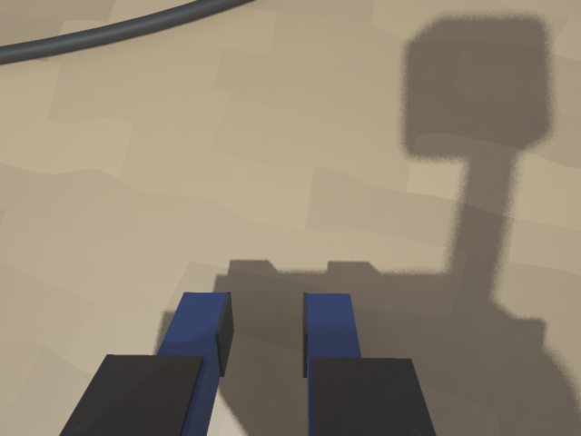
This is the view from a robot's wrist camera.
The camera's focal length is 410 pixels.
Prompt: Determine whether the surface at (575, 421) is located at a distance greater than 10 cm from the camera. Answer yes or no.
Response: yes

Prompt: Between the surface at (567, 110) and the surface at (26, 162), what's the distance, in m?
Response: 0.212 m

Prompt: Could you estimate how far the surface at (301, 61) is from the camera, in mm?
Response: 167 mm

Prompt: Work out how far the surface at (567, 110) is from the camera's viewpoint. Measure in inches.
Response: 6.2 in

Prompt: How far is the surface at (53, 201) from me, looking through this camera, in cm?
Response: 15.7 cm

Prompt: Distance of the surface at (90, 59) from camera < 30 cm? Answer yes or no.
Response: yes

